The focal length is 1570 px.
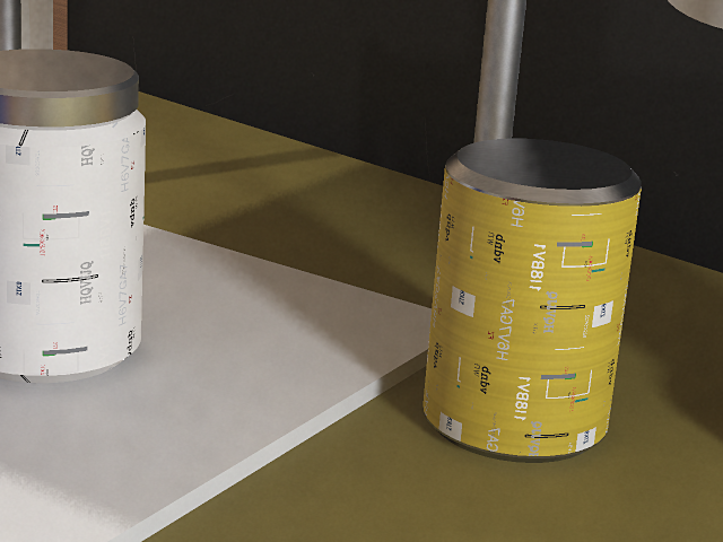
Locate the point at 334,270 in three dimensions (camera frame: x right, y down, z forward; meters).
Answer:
(-0.013, 0.000, 0.786)

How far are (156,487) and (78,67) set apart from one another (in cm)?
17.5

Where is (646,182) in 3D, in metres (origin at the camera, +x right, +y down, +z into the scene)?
(0.158, -0.049, 0.874)

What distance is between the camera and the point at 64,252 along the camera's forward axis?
0.598m

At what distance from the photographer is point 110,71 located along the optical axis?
0.614 m

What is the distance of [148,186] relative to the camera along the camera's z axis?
2.927 ft

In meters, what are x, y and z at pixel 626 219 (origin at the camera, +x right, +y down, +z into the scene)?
(0.097, -0.019, 0.581)

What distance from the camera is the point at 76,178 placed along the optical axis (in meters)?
0.590

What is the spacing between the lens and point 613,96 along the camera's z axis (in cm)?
87.6

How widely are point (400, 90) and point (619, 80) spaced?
158 mm

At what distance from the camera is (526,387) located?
0.588 metres

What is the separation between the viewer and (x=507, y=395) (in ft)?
1.937

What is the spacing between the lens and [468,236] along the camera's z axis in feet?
1.907

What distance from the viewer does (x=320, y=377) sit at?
645 millimetres
